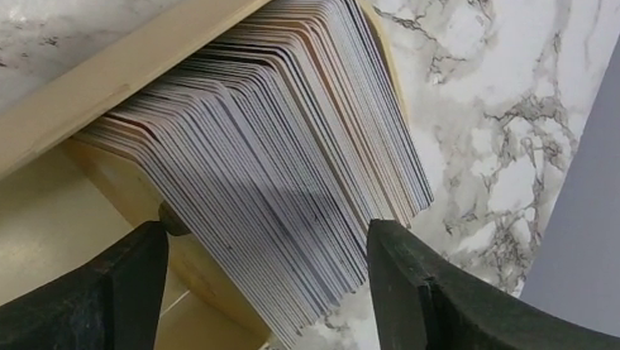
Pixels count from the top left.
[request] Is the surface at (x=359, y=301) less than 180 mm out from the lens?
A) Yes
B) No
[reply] B
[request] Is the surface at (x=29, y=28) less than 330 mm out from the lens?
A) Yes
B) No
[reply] A
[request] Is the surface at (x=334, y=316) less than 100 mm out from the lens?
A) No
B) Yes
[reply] A
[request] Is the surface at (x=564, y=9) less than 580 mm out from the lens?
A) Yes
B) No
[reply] A
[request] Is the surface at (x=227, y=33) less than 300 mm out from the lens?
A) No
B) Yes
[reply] B
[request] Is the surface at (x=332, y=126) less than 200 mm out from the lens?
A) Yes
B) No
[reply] A
